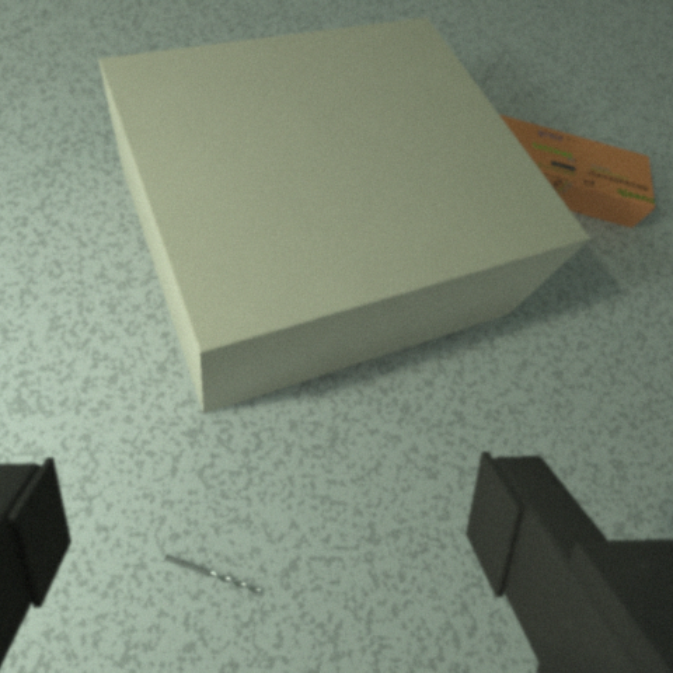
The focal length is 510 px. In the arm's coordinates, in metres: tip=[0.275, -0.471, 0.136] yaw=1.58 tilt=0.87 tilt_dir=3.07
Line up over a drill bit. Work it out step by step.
Drill bit: pixel (209, 572)
Where the gripper would land if it went straight down: (231, 557)
Error right in the image ≈ -0.013 m
Error up in the image ≈ -0.008 m
Image right, in the arm's axes = (cos(yaw), sin(yaw)) = (cos(1.58), sin(1.58)) = (-0.009, 1.000)
Image up, in the arm's axes = (-sin(yaw), cos(yaw)) = (-1.000, -0.009)
Move = error right × image right + error up × image up = -0.013 × (-0.009, 1.000) + (-0.008) × (-1.000, -0.009) = (0.008, -0.013) m
Target = tip + move = (0.275, -0.471) + (0.008, -0.013) = (0.283, -0.484) m
Length of the move = √(0.008² + (-0.013)²) = 0.015 m
Lined up to begin with (within 0.02 m)? 0.015 < 0.02, so yes
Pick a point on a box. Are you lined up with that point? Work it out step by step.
Box: pixel (327, 199)
Where the gripper would land if it went straight down: (231, 557)
Error right in the image ≈ 0.047 m
Error up in the image ≈ 0.190 m
Image right, in the arm's axes = (cos(yaw), sin(yaw)) = (cos(1.58), sin(1.58)) = (-0.009, 1.000)
Image up, in the arm's axes = (-sin(yaw), cos(yaw)) = (-1.000, -0.009)
Move = error right × image right + error up × image up = 0.047 × (-0.009, 1.000) + 0.190 × (-1.000, -0.009) = (-0.190, 0.045) m
Target = tip + move = (0.275, -0.471) + (-0.190, 0.045) = (0.085, -0.426) m
Length of the move = √((-0.190)² + 0.045²) = 0.195 m
Lined up (within 0.02 m)? 0.195 ≥ 0.02, so no
